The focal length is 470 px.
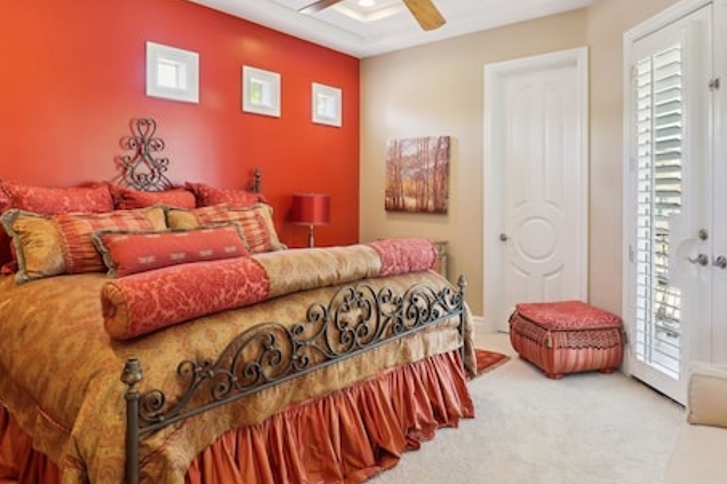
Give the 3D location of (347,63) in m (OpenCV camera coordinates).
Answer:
(-0.17, -2.04, 5.21)

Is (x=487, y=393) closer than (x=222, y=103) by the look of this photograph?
Yes

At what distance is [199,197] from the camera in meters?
3.89

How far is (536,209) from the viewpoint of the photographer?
4246mm

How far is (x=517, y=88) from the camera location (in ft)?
14.1

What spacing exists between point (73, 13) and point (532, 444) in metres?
3.96

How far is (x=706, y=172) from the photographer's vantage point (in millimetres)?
2450

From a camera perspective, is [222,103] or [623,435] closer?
[623,435]

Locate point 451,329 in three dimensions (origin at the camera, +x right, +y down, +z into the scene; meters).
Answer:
(0.54, 0.52, 2.79)

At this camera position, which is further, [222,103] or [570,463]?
[222,103]

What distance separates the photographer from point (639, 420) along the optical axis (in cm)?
267

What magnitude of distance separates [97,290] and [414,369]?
1.58m

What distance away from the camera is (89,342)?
175 centimetres

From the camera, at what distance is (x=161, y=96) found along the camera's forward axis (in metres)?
3.75

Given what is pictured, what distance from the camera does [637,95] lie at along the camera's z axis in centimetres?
304

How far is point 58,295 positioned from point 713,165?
10.9 feet

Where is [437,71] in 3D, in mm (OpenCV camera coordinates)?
(785, -1797, 4720)

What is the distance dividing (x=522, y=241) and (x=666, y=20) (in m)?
2.23

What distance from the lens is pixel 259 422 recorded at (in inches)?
73.9

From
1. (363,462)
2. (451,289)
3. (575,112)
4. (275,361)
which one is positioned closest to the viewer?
(275,361)

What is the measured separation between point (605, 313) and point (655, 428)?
102 centimetres

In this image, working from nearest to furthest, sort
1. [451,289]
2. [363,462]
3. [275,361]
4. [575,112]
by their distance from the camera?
[275,361] < [363,462] < [451,289] < [575,112]

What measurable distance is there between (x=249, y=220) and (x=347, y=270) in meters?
1.69
